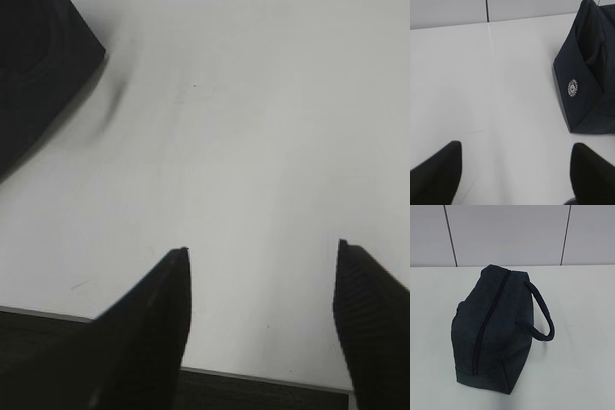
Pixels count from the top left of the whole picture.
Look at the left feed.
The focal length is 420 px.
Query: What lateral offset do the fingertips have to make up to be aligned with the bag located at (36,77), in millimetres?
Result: The lateral shift required before the jaws line up with the bag located at (36,77) is 201 millimetres to the left.
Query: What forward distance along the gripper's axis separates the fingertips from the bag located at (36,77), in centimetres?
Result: In the pointing direction, the distance still to close between the jaws and the bag located at (36,77) is 29.7 centimetres.
